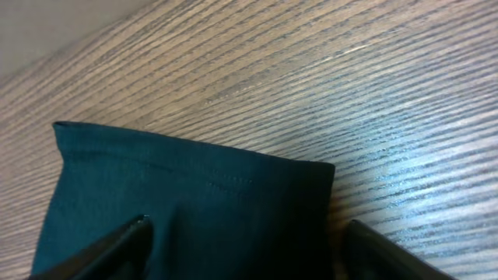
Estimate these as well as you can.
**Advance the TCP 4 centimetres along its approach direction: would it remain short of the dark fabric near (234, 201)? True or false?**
False.

